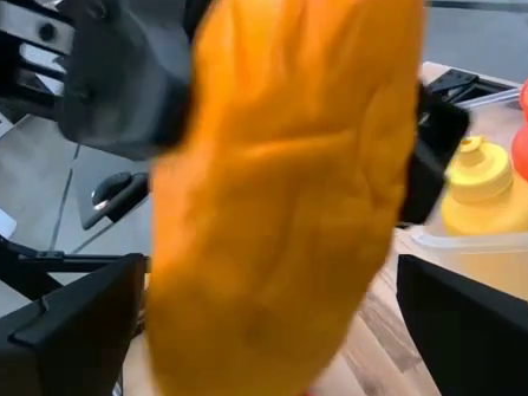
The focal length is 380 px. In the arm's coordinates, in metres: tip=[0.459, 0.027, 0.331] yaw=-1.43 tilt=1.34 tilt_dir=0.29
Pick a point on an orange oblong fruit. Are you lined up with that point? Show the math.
Orange oblong fruit: at (279, 180)
Going straight down, the gripper lands at: (271, 268)
Offset right in the picture ≈ 0.019 m
Offset up in the picture ≈ -0.015 m, after correcting for the viewing angle (in raw pixels, the point is above the landing spot)
Picture right, in the arm's axes = (cos(yaw), sin(yaw)) = (cos(-1.43), sin(-1.43)) = (0.140, -0.990)
Picture up, in the arm's axes = (-sin(yaw), cos(yaw)) = (0.990, 0.140)
Move = offset right × picture right + offset up × picture up = 0.019 × (0.140, -0.990) + (-0.015) × (0.990, 0.140) = (-0.012, -0.021) m
Target = tip + move = (0.459, 0.027) + (-0.012, -0.021) = (0.447, 0.006) m
Distance to move = √((-0.012)² + (-0.021)²) = 0.024 m
Lined up (within 0.02 m)? 0.024 ≥ 0.02, so no
